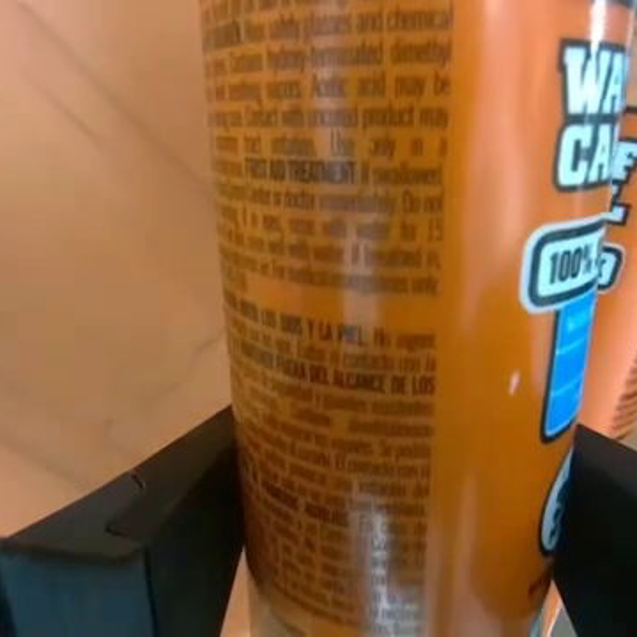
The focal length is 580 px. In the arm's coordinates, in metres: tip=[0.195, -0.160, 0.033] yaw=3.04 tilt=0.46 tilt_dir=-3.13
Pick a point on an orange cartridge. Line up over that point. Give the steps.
Orange cartridge: at (418, 266)
Spot straight below the gripper: (386, 419)
Offset right in the picture ≈ -0.020 m, after correcting for the viewing angle (in raw pixels, the point is right of the landing spot)
Offset up in the picture ≈ 0.038 m
Picture right, in the arm's axes = (cos(yaw), sin(yaw)) = (cos(3.04), sin(3.04)) = (-0.995, 0.101)
Picture up, in the arm's axes = (-sin(yaw), cos(yaw)) = (-0.101, -0.995)
Move = offset right * picture right + offset up * picture up = -0.020 * (-0.995, 0.101) + 0.038 * (-0.101, -0.995) = (0.016, -0.040) m
New position = tip + move = (0.195, -0.160) + (0.016, -0.040) = (0.211, -0.200) m
Distance to move = sqrt(0.016^2 + (-0.040)^2) = 0.043 m
Already lined up (within 0.02 m)? 0.043 >= 0.02, so no
